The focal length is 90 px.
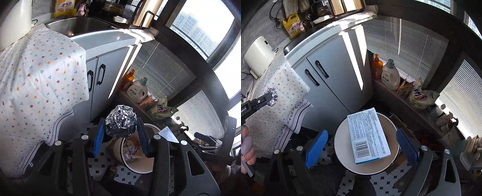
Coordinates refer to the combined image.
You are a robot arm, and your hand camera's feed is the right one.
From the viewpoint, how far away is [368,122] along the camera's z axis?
11.89 inches

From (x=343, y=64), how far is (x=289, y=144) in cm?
72.8

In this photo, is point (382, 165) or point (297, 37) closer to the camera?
point (382, 165)

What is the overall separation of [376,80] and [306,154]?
2.516ft

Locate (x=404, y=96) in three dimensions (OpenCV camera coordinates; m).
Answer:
(0.325, -0.055, 0.645)

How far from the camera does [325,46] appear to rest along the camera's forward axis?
13.02 inches

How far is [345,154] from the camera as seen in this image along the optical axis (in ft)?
1.08

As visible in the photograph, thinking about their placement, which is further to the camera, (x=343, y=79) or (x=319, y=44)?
(x=343, y=79)

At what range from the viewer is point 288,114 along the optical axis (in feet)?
1.14

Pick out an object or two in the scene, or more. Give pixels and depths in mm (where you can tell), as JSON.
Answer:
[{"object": "box", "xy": [368, 136], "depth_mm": 272}, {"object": "foil ball", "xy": [274, 93]}, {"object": "trash bin", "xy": [340, 140], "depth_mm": 342}, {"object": "yellow jug", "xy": [291, 25]}]

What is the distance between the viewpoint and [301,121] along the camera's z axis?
444 mm

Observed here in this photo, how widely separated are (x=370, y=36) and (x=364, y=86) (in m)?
0.42

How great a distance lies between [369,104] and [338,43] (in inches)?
30.61

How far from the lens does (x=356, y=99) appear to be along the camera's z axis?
822mm

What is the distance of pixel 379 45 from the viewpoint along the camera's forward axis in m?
0.59

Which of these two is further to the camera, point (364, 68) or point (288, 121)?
point (364, 68)

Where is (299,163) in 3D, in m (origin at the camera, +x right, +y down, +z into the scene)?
(-0.049, 0.048, 0.049)

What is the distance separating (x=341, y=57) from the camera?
1.428 feet
